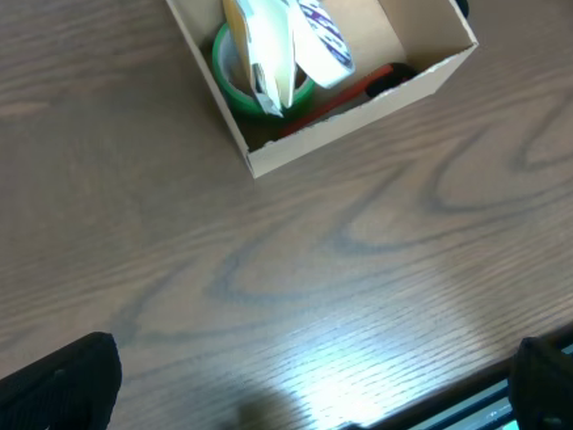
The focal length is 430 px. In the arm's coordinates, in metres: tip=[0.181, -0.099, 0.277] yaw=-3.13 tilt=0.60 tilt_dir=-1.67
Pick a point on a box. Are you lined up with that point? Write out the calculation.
Box: pixel (392, 8)
Spot straight below the gripper: (286, 290)
Error right in the picture ≈ 0.096 m
Error up in the picture ≈ 0.262 m
Picture right, in the arm's axes = (cos(yaw), sin(yaw)) = (cos(-3.13), sin(-3.13)) = (-1.000, -0.012)
Picture up, in the arm's axes = (-sin(yaw), cos(yaw)) = (0.012, -1.000)
Move = error right · picture right + error up · picture up = 0.096 · (-1.000, -0.012) + 0.262 · (0.012, -1.000) = (-0.093, -0.263) m
Goal = tip + move = (0.181, -0.099) + (-0.093, -0.263) = (0.088, -0.362) m
Length of the move = √((-0.093)² + (-0.263)²) = 0.279 m
Lined up (within 0.02 m)? 0.279 ≥ 0.02, so no
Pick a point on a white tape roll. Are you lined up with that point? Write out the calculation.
White tape roll: pixel (323, 51)
Spot straight below the gripper: (286, 290)
Error right in the picture ≈ 0.024 m
Error up in the picture ≈ 0.186 m
Picture right, in the arm's axes = (cos(yaw), sin(yaw)) = (cos(-3.13), sin(-3.13)) = (-1.000, -0.012)
Picture up, in the arm's axes = (-sin(yaw), cos(yaw)) = (0.012, -1.000)
Move = error right · picture right + error up · picture up = 0.024 · (-1.000, -0.012) + 0.186 · (0.012, -1.000) = (-0.022, -0.186) m
Goal = tip + move = (0.181, -0.099) + (-0.022, -0.186) = (0.159, -0.285) m
Length of the move = √((-0.022)² + (-0.186)²) = 0.187 m
Lined up (within 0.02 m)? 0.187 ≥ 0.02, so no
